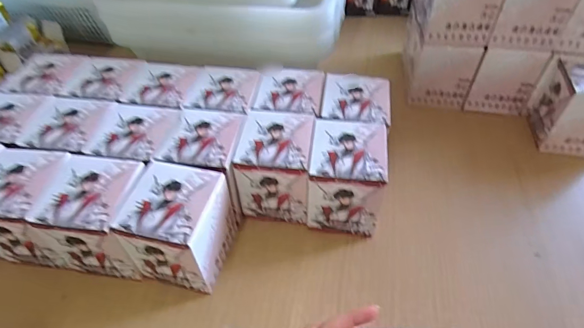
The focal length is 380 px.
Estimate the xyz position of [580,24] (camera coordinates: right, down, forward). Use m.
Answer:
(0.380, -0.184, 0.495)

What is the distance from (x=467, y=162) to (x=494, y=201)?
74mm

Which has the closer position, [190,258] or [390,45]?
[190,258]

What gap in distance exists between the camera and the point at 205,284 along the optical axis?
1.292 feet

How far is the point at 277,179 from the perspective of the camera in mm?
407

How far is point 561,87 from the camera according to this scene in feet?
1.662

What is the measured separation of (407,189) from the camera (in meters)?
0.510

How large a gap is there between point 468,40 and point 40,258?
606mm

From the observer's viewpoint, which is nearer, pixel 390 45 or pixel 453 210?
pixel 453 210

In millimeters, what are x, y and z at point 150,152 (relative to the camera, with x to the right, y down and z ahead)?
(-153, -13, 407)

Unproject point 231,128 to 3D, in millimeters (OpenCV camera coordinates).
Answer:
(-68, -41, 425)

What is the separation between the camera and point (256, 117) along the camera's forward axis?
0.438m

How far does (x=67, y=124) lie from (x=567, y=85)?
24.67 inches

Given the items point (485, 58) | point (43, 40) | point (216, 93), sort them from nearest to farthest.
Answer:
point (216, 93)
point (485, 58)
point (43, 40)

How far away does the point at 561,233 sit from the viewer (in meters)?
0.452

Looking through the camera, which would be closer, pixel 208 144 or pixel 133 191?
pixel 133 191

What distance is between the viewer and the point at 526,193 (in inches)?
19.61

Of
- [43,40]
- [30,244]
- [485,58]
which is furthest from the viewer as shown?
[43,40]

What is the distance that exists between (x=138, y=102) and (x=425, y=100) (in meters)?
0.433

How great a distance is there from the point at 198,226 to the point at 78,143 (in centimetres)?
18.5

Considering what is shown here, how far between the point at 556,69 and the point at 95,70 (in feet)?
2.100

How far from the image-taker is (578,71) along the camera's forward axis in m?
0.494

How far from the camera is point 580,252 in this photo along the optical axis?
43.2 centimetres
